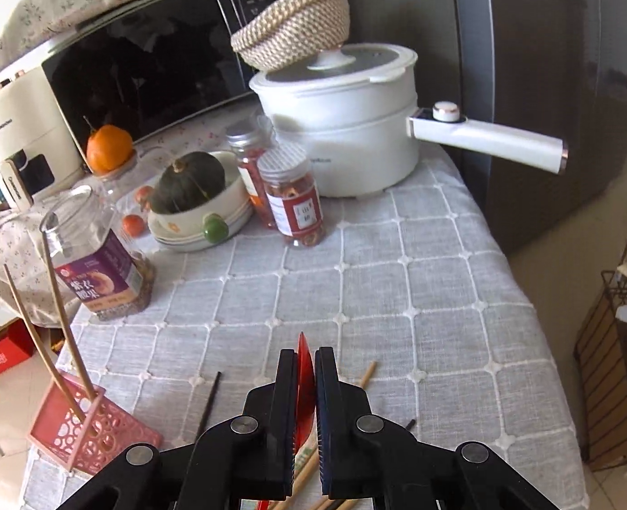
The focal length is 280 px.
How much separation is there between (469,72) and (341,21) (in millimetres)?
220

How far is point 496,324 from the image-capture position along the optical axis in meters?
0.293

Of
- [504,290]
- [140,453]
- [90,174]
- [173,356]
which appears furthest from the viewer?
[90,174]

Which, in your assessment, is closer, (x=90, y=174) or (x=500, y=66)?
(x=500, y=66)

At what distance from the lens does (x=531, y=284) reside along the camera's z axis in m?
0.651

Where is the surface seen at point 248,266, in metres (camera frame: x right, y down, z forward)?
(-0.083, 0.015, 0.427)

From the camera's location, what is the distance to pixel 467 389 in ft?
0.839

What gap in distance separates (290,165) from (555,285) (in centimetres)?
67.2

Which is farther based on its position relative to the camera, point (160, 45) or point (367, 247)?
point (160, 45)

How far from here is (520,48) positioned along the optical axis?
377mm

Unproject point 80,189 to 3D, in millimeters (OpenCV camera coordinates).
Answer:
(-302, -88, 353)

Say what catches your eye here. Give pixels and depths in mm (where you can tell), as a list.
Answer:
- pink basket (92,429): 192 mm
- worktop (395,252): 392 mm
- red spoon (305,383)

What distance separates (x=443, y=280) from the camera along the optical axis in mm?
347

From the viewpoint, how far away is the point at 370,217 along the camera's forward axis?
0.446 m

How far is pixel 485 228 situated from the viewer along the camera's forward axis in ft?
1.269

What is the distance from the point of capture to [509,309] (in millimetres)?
301

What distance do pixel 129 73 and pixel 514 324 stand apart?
2.260ft

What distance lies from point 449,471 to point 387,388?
229mm
